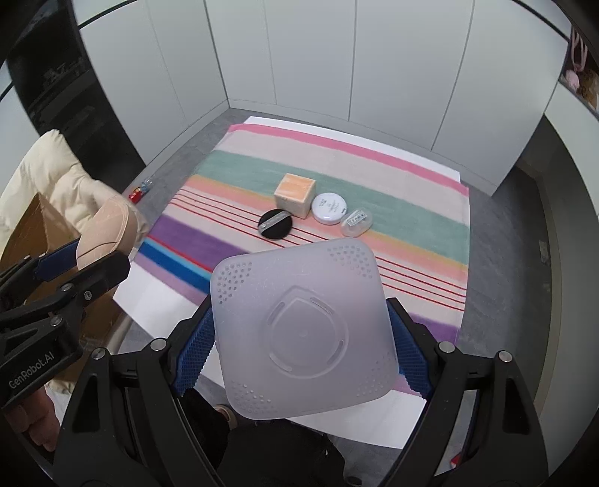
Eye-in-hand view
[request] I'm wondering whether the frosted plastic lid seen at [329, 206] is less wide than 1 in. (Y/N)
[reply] N.
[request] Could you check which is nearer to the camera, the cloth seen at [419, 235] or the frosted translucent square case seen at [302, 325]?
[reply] The frosted translucent square case.
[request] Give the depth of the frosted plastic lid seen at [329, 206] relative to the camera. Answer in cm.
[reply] 36.6 cm.
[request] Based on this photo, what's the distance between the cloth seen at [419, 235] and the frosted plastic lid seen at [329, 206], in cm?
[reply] 16.0 cm.
